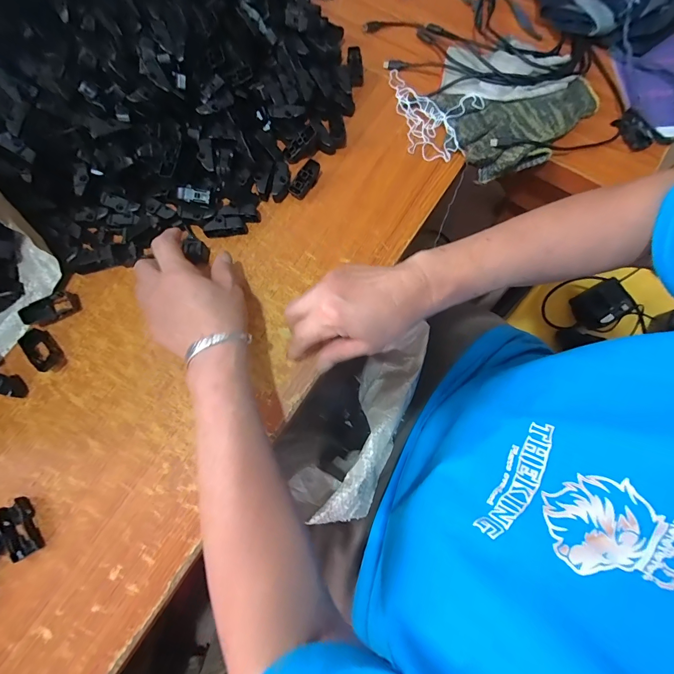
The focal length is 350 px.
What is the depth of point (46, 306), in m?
0.381
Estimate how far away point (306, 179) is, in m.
0.412
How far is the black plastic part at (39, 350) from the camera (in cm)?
37.7
